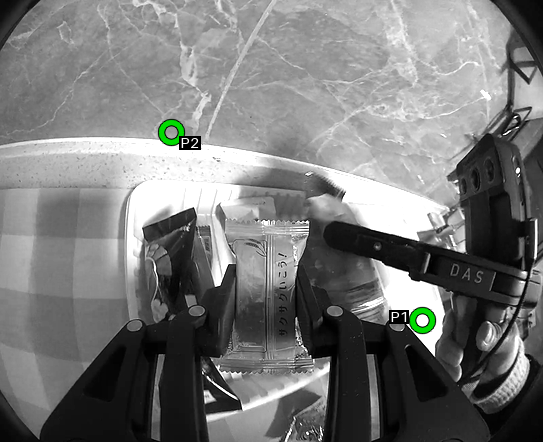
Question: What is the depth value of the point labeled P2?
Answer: 15.2 cm

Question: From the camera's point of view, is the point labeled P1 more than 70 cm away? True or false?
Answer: False

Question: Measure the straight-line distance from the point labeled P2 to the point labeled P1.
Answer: 50.1 cm

